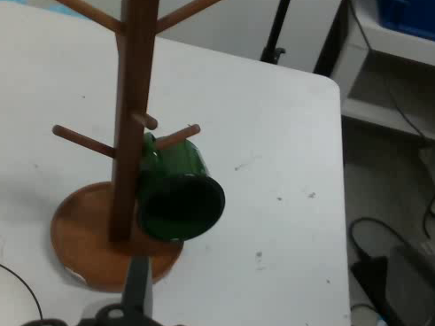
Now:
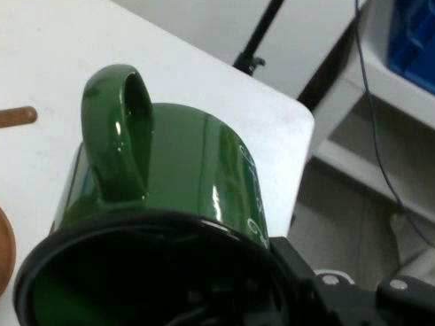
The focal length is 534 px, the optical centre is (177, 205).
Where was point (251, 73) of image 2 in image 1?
[276, 61]
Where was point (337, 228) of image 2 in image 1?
[373, 172]
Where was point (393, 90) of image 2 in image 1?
[393, 44]
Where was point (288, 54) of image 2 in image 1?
[298, 37]
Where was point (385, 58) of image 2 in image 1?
[379, 18]
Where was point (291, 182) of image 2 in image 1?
[335, 135]
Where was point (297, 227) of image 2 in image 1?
hidden
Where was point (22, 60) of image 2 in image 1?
hidden
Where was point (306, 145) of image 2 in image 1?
[338, 107]
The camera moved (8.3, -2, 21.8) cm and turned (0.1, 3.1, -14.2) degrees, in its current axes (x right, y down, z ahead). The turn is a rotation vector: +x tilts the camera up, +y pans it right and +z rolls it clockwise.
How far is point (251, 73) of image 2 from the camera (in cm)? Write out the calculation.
In image 1: (276, 61)
Lens distortion: small
With the camera's turn undone = (276, 61) rotated by (-0.1, -3.1, 14.2) degrees = (278, 88)
Shift in x = 278 - 251 = 27 px
Pixels from centre = 278 - 177 = 101 px
Depth = (focal length · move right - pixels from centre · move ahead) / shift = (534 · 8.3 - 101 · 21.8) / 27 = (4432.2 - 2201.8) / 27 = 2230.4 / 27 = 82.6 cm
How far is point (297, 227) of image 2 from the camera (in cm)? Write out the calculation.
In image 1: hidden, so can't triangulate
Depth by eye ≈ 142.3 cm
